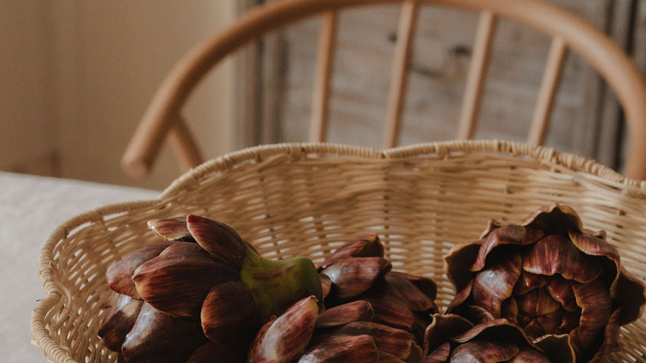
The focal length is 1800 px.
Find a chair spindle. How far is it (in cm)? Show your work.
Position in the image: (400, 72)
Endpoints: (388, 148), (409, 0)
Span in the image = sqrt((409 - 388)**2 + (148 - 0)**2) = 149 px
Actual span ~ 12.1 cm
Distance = focal length * actual span / span in the image = 1800 * 12.1 / 149 = 146.2 cm
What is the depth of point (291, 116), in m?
2.02
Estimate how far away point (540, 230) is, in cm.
86.0
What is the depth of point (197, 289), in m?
0.79
